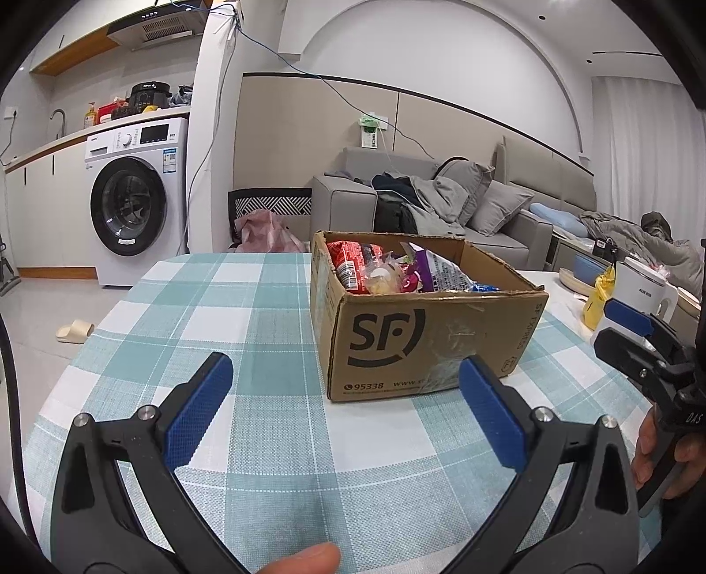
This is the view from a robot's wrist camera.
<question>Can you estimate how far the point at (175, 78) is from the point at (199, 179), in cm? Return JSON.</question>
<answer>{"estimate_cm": 103.5}</answer>
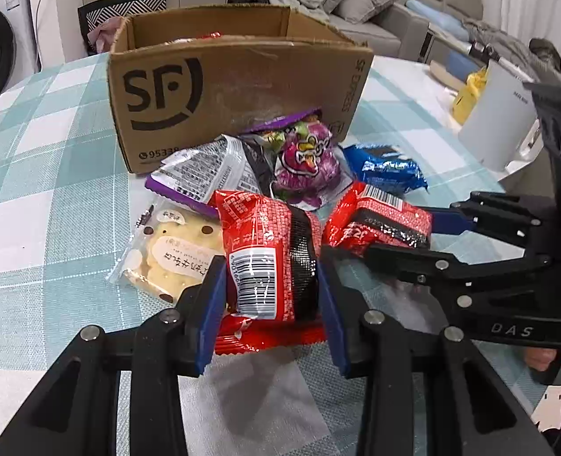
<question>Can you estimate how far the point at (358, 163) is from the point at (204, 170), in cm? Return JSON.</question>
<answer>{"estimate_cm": 12.4}</answer>
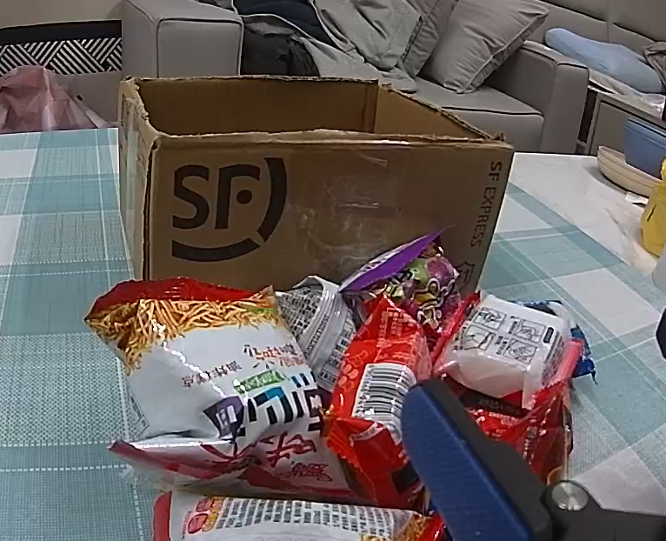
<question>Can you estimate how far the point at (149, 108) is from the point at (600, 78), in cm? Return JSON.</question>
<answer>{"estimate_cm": 182.8}</answer>
